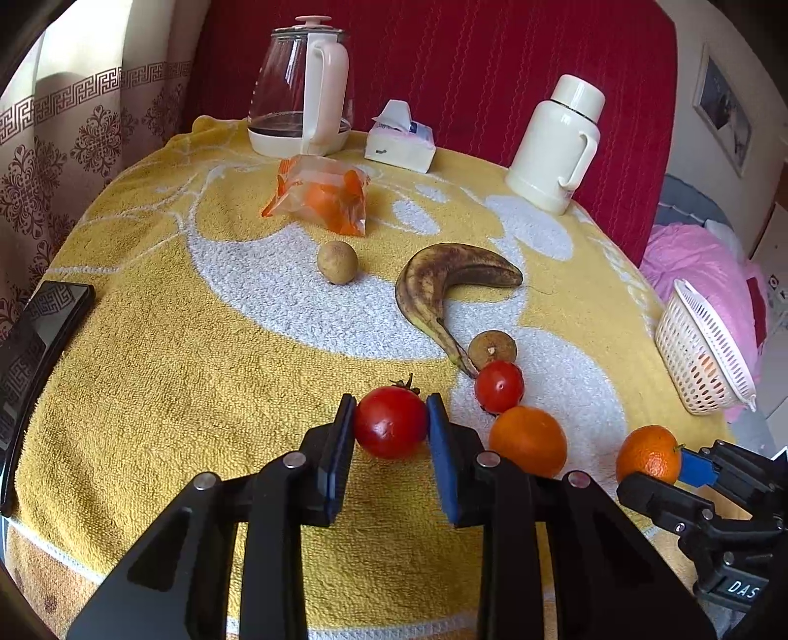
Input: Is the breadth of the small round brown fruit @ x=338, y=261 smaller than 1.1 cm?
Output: no
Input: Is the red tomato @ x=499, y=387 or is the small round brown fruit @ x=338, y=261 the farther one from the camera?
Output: small round brown fruit
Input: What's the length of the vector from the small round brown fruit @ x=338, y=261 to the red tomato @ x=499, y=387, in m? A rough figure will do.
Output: 0.12
